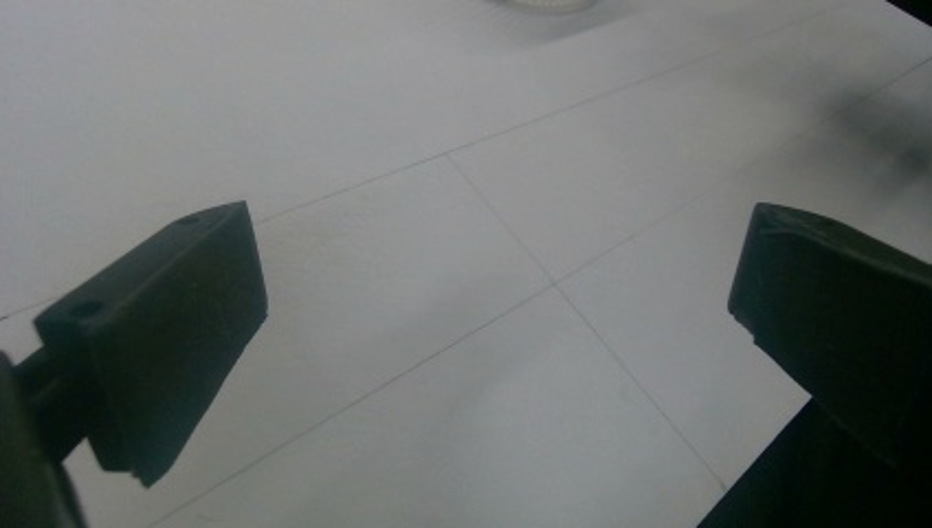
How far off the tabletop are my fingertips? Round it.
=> 0.10 meters
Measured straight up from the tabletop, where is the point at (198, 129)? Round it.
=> 0.00 meters
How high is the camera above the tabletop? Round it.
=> 0.18 meters
